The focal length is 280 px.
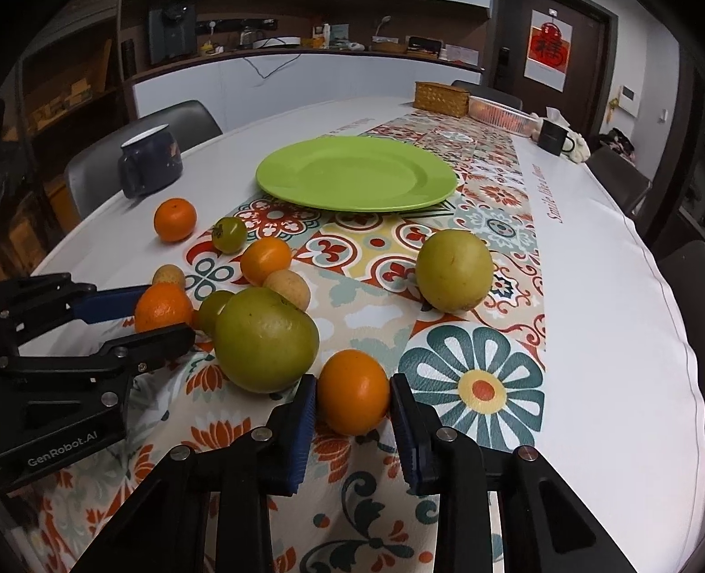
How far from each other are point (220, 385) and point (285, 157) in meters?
0.276

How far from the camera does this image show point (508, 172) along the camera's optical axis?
379mm

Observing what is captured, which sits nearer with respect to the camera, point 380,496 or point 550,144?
point 380,496

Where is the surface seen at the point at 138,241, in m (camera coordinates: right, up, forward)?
(-0.221, 0.051, 0.224)

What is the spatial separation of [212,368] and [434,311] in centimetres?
13.8

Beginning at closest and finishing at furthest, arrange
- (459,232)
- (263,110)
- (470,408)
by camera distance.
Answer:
1. (470,408)
2. (459,232)
3. (263,110)

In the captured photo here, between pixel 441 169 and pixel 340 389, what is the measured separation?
0.913ft

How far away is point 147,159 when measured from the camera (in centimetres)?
26.5

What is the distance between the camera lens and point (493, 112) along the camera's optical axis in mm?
658

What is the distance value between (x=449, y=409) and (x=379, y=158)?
311 millimetres

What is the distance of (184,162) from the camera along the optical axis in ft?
1.253

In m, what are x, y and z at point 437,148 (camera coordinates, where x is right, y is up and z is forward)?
(0.143, 0.238, 0.419)

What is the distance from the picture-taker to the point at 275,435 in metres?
0.074

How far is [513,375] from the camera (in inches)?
5.43

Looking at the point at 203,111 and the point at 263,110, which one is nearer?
the point at 203,111

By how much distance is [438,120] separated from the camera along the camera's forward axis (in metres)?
0.622

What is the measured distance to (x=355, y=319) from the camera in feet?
0.538

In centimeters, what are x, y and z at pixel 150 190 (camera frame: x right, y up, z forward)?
(-27.6, 13.8, 29.4)

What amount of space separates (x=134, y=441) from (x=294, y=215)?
0.706ft

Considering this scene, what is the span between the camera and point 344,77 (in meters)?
1.512

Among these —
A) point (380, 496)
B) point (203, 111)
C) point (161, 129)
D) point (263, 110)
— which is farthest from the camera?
point (263, 110)

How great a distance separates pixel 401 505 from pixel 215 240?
20.5 cm

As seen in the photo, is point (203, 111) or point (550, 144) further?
point (550, 144)
